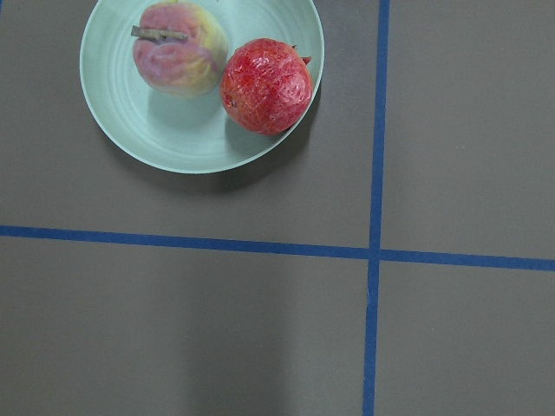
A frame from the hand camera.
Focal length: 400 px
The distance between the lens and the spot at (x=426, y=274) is 36.8cm.
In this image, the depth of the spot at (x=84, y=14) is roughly 41.5cm.
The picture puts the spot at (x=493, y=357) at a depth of 35.7cm.
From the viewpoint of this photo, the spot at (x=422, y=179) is 37.8cm away.
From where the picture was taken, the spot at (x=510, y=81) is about 38.6cm away.
